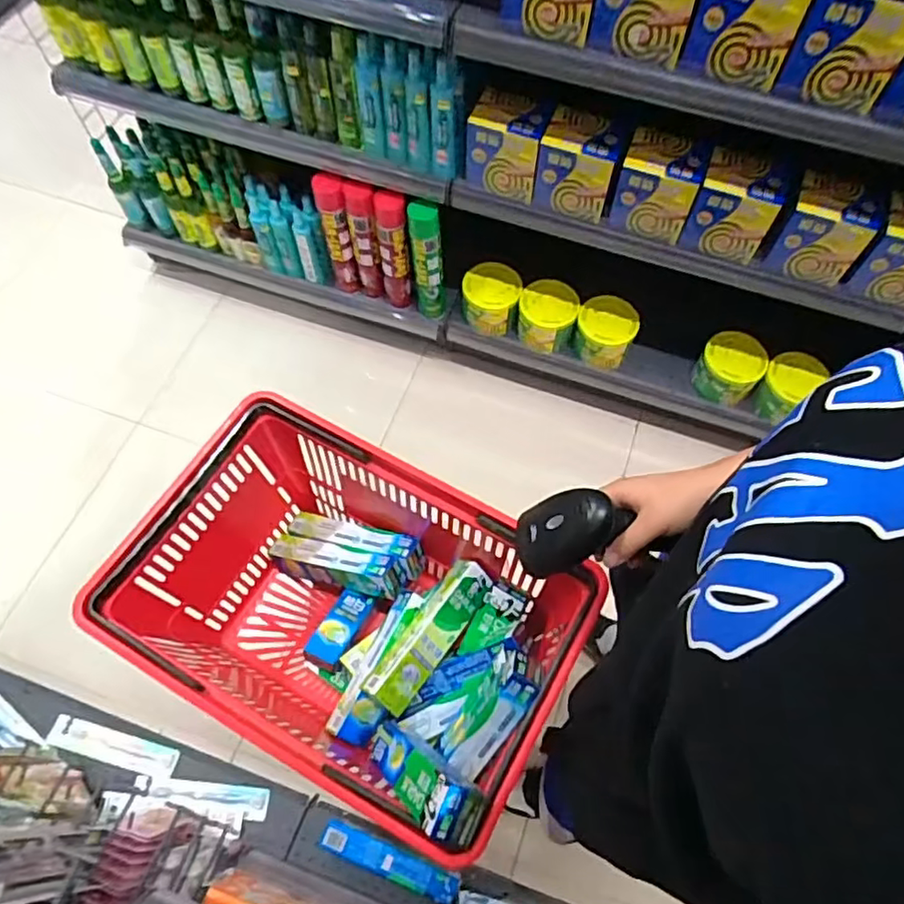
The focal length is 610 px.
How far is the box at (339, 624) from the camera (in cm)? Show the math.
Opposite edges: (364, 595), (315, 663)
Real size ≈ 11.0 cm
Apparent size = √((364 - 315)² + (663 - 595)²) = 84 px
Depth = focal length · real size / apparent size = 610 · 11.0 / 84 = 79.9 cm
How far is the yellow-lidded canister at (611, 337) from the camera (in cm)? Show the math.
Opposite edges: (606, 295), (606, 370)
Real size ≈ 17.1 cm
Apparent size = 370 - 295 = 75 px
Depth = focal length · real size / apparent size = 610 · 17.1 / 75 = 139.1 cm
